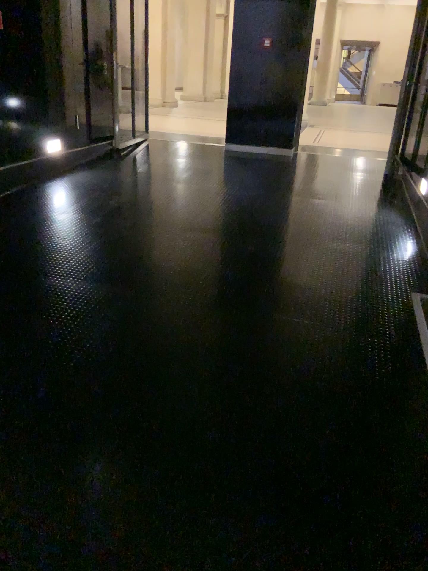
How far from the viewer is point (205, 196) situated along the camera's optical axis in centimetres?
500

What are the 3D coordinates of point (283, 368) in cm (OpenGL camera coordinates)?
(36, -46, -243)

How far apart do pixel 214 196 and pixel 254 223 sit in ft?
2.87

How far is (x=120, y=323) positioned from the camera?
2.72 m

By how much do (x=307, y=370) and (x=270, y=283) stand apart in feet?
3.14

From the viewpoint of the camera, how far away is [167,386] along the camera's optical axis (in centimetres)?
226

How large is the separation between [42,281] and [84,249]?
59 cm

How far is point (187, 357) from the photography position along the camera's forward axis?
8.14ft

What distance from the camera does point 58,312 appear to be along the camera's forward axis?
2.82 m

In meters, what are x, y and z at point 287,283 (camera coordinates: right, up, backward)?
(0.51, -0.03, -3.28)

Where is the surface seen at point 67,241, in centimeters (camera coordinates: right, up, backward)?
(-118, 31, -383)

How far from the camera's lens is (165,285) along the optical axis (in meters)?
3.17

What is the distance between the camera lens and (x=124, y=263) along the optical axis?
136 inches

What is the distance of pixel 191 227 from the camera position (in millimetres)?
4168

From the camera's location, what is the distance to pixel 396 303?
306 cm
